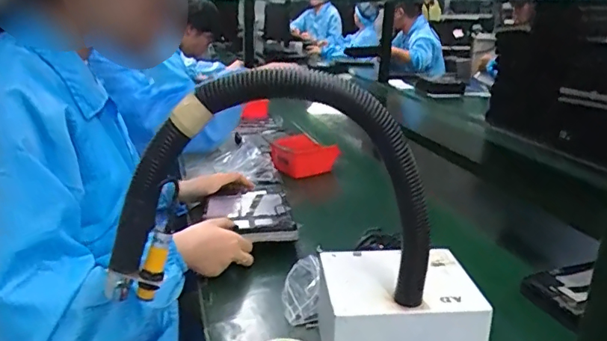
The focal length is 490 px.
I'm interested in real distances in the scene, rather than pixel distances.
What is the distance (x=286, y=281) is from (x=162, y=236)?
0.296m

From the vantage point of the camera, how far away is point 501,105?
5.831ft

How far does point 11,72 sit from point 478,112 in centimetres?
220.2

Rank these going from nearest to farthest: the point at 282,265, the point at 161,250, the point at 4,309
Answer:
the point at 161,250
the point at 4,309
the point at 282,265

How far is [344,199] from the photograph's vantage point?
982 millimetres

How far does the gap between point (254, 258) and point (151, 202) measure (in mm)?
338

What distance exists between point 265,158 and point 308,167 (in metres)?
0.106

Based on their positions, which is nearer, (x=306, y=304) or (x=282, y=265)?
(x=306, y=304)

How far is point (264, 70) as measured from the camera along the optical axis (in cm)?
42.8

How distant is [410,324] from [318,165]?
730mm

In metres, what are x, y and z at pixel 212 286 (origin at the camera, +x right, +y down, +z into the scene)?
(-0.134, 0.172, 0.724)

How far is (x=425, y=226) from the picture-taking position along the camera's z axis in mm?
465

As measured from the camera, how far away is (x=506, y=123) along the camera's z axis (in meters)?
1.788

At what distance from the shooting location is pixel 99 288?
0.618m

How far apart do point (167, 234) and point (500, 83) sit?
1.578 m

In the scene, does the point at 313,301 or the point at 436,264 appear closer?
the point at 436,264

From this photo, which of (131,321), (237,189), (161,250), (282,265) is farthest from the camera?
(237,189)

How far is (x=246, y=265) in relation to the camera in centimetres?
74.7

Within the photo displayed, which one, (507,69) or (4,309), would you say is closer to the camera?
(4,309)

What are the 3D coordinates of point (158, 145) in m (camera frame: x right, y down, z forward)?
(-0.125, -0.022, 0.424)

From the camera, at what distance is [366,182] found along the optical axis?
955 mm

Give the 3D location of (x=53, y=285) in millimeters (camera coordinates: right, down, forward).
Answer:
(-298, 137, 585)

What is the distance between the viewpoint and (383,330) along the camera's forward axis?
480mm
